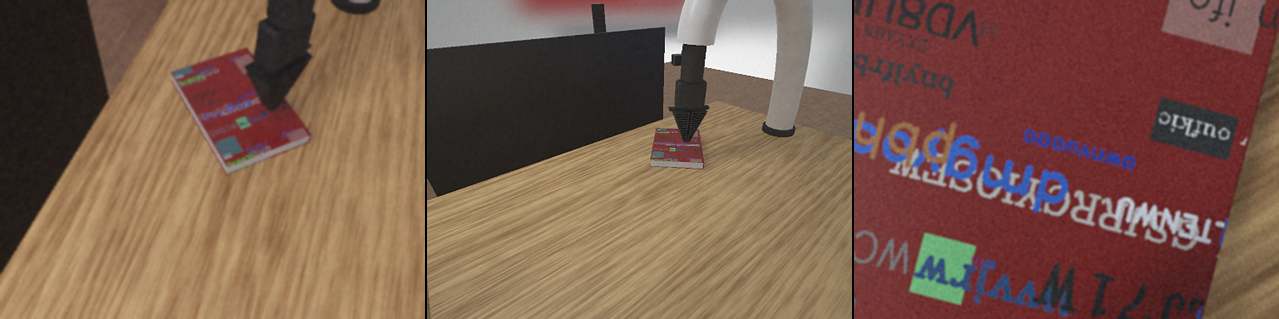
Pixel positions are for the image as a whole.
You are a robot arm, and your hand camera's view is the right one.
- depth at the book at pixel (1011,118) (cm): 19.7
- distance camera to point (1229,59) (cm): 19.7
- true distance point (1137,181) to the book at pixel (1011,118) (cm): 4.0
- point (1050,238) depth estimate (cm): 20.0
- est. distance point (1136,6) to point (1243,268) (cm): 9.0
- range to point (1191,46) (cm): 19.6
